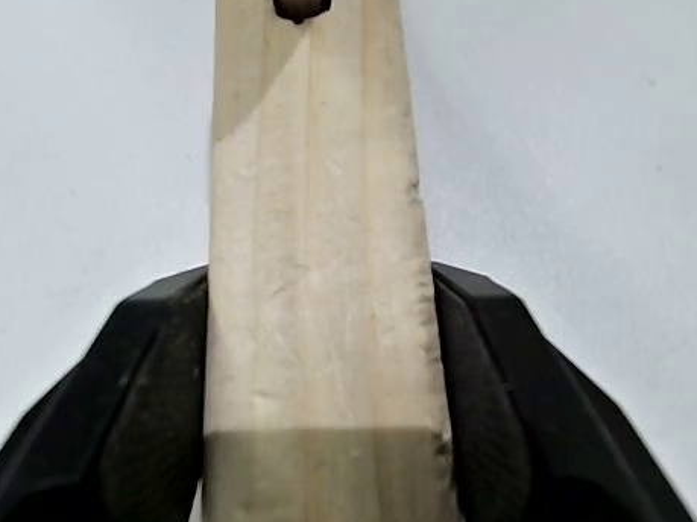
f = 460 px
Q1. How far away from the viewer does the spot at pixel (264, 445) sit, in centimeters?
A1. ~7.1 centimeters

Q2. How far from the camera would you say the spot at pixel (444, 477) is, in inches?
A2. ~2.7 inches

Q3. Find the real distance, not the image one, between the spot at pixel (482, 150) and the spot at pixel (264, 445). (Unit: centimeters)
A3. ~8.1 centimeters

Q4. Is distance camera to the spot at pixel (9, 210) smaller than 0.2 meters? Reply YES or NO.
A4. YES

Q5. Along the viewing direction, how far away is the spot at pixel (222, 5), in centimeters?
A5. ~10.0 centimeters

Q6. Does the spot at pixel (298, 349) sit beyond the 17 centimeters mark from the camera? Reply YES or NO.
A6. NO

